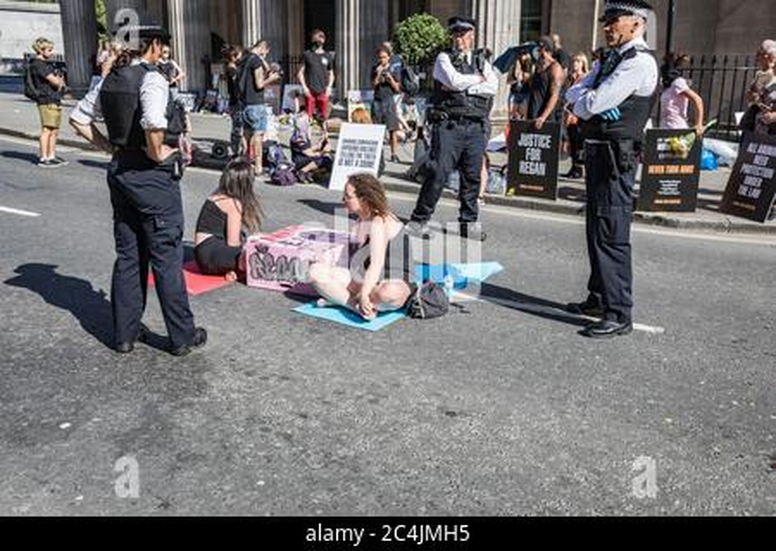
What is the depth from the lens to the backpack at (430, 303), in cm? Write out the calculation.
Opposite edges: (406, 304), (450, 304)
True size across the line of sight: about 30.8 cm
Size in pixels = 450 - 406 = 44 px
Focal length: about 770 px
Depth = focal length * true size / size in pixels = 770 * 30.8 / 44 = 539.0 cm
